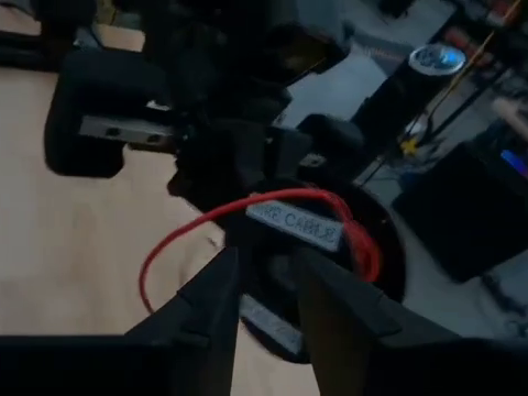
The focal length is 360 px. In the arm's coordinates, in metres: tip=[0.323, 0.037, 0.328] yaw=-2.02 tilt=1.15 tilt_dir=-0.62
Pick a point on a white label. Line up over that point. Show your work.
White label: pixel (314, 229)
Going straight down, the gripper lands: below the picture
Error right in the picture ≈ 0.025 m
Error up in the picture ≈ 0.026 m
Picture right, in the arm's axes = (cos(yaw), sin(yaw)) = (cos(-2.02), sin(-2.02)) = (-0.434, -0.901)
Picture up, in the arm's axes = (-sin(yaw), cos(yaw)) = (0.901, -0.434)
Move = error right × picture right + error up × picture up = 0.025 × (-0.434, -0.901) + 0.026 × (0.901, -0.434) = (0.013, -0.034) m
New position = tip + move = (0.323, 0.037) + (0.013, -0.034) = (0.336, 0.003) m
Distance to move = √(0.013² + (-0.034)²) = 0.036 m
Lined up to begin with (within 0.02 m)? 0.036 ≥ 0.02, so no
